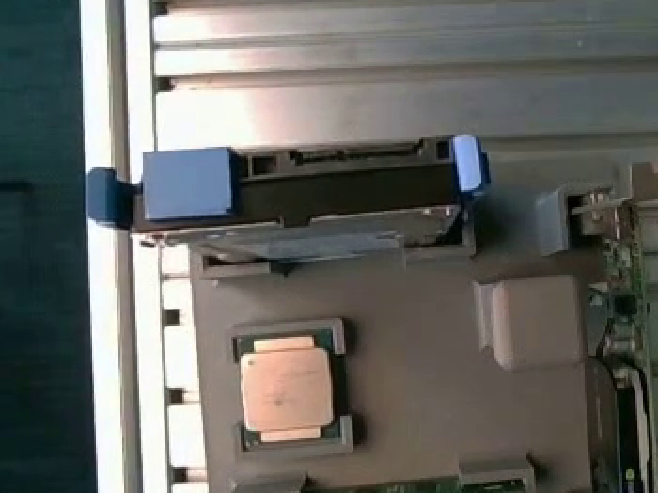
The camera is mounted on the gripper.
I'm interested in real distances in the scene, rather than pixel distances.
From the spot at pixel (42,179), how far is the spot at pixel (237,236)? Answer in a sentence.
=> The distance of the spot at pixel (42,179) from the spot at pixel (237,236) is about 1162 millimetres.
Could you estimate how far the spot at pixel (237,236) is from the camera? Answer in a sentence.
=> Looking through the camera, the spot at pixel (237,236) is about 247 millimetres away.
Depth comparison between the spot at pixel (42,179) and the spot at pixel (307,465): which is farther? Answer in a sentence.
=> Out of the spot at pixel (42,179) and the spot at pixel (307,465), the one further from the camera is the spot at pixel (42,179).
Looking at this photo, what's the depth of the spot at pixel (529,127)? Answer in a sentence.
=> Relative to the camera, the spot at pixel (529,127) sits at a depth of 378 millimetres.
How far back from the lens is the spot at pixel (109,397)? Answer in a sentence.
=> The camera sees the spot at pixel (109,397) at a depth of 393 millimetres.
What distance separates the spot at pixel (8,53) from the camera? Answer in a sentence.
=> The spot at pixel (8,53) lies at roughly 1346 millimetres from the camera.
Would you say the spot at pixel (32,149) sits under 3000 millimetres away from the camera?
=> yes
